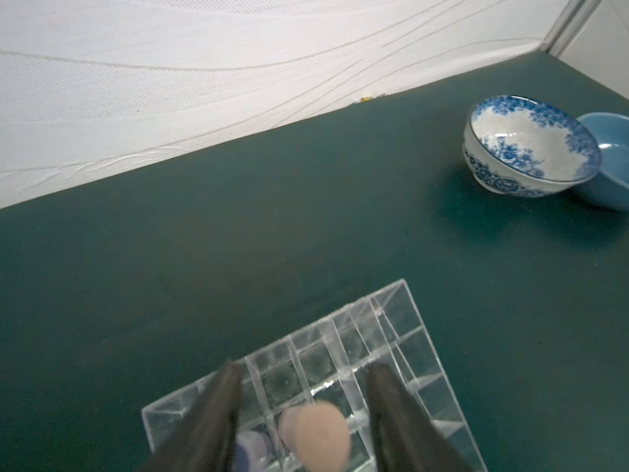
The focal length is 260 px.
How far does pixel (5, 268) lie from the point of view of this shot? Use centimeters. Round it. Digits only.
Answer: 21
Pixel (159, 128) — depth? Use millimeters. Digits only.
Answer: 272
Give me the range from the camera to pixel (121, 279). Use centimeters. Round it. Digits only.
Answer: 21
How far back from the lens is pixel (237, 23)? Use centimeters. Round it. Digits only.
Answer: 24
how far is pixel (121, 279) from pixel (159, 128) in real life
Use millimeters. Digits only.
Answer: 154
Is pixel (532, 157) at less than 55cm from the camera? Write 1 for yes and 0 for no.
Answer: 1
